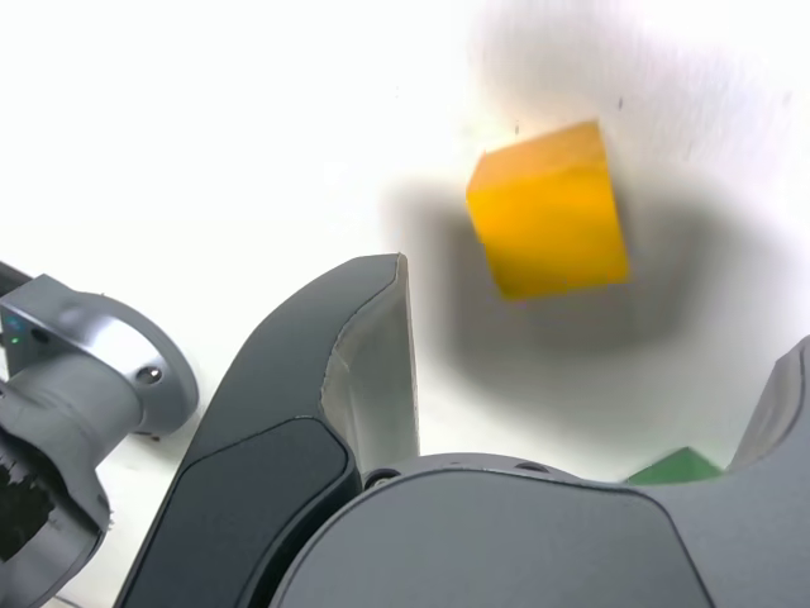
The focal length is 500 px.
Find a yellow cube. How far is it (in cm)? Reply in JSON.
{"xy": [541, 205], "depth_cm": 14.3}
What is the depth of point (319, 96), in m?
0.185
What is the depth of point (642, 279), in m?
0.188
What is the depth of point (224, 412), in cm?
7.8
